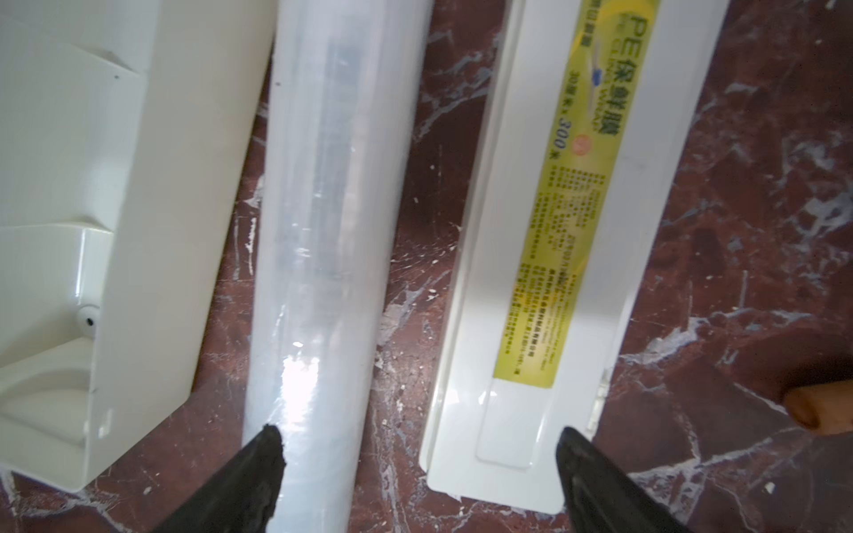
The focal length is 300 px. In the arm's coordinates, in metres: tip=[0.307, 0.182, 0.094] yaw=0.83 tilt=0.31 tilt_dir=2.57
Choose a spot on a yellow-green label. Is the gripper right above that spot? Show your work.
Yellow-green label: pixel (614, 23)
Going straight down, the gripper lands at: (427, 332)
Error right in the picture: about 0.076 m
Error up in the picture: about 0.139 m
Picture right, in the arm's axes = (cos(yaw), sin(yaw)) = (cos(0.83), sin(0.83)) = (0.675, 0.738)
Picture up, in the arm's axes = (-sin(yaw), cos(yaw)) = (-0.738, 0.675)
Move = error right * picture right + error up * picture up = 0.076 * (0.675, 0.738) + 0.139 * (-0.738, 0.675) = (-0.051, 0.150) m
Target = tip + move = (0.307, 0.182) + (-0.051, 0.150) = (0.256, 0.332) m
Length of the move = sqrt((-0.051)^2 + 0.150^2) = 0.158 m
Lined up (within 0.02 m)? 0.158 >= 0.02, so no
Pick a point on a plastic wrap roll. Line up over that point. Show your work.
Plastic wrap roll: pixel (348, 58)
Going straight down, the gripper lands at: (427, 332)
Error right in the picture: about -0.031 m
Error up in the picture: about 0.122 m
Picture right, in the arm's axes = (cos(yaw), sin(yaw)) = (cos(0.83), sin(0.83)) = (0.675, 0.738)
Picture up, in the arm's axes = (-sin(yaw), cos(yaw)) = (-0.738, 0.675)
Move = error right * picture right + error up * picture up = -0.031 * (0.675, 0.738) + 0.122 * (-0.738, 0.675) = (-0.111, 0.059) m
Target = tip + move = (0.307, 0.182) + (-0.111, 0.059) = (0.196, 0.241) m
Length of the move = sqrt((-0.111)^2 + 0.059^2) = 0.126 m
Lined up before the move (within 0.02 m)? 0.126 >= 0.02, so no
